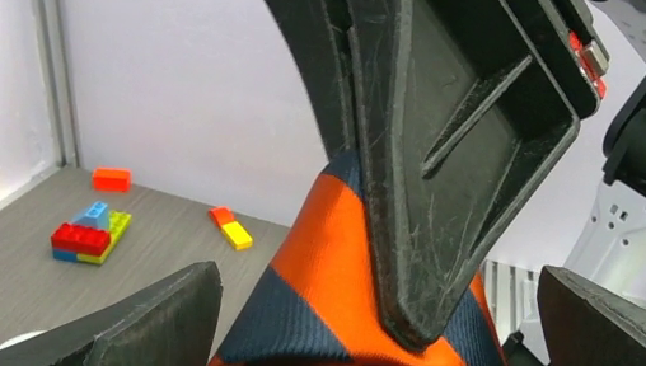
What's the distance between the spot at pixel (506, 286) and the spot at pixel (505, 317), in inches? approximately 2.8 inches
How far away does the spot at pixel (619, 149) sit from the point where this was shot, in inches? approximately 17.0 inches
Along the viewing direction, how far away is the spot at pixel (565, 346), in inches? approximately 4.7 inches
Distance, the spot at pixel (228, 10) to the spot at pixel (169, 45), in inches? approximately 4.4 inches
Compared with the spot at pixel (558, 122), is the spot at pixel (506, 286) farther from the camera? Write 1 for yes and 0 for no. 1
At what distance from the camera does the spot at pixel (505, 317) appear, in inches? approximately 30.2 inches
depth of the spot at pixel (228, 10)
Give it in inches. approximately 31.3 inches
